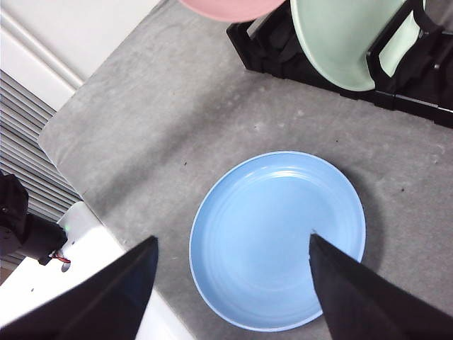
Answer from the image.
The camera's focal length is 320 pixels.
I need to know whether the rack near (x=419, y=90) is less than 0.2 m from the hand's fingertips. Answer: No
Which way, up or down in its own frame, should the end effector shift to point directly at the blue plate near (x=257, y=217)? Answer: Down
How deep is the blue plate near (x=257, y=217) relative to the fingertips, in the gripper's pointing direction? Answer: 0.23 m
